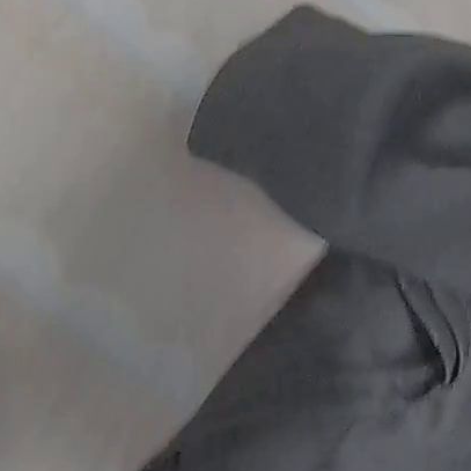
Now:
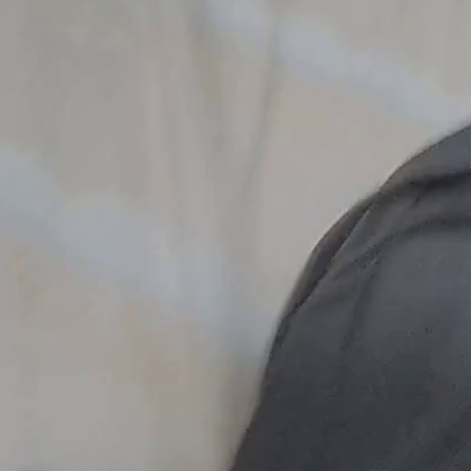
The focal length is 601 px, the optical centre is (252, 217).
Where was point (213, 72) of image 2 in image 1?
out of view
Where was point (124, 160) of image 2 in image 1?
out of view
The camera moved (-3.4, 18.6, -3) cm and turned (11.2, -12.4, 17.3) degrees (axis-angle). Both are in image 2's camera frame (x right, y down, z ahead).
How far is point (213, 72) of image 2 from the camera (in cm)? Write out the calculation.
Same point in image 1: out of view, so can't triangulate
Depth by eye ≈ 15.5 cm
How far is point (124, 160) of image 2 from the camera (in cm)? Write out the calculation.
Same point in image 1: out of view, so can't triangulate
Depth by eye ≈ 14.4 cm
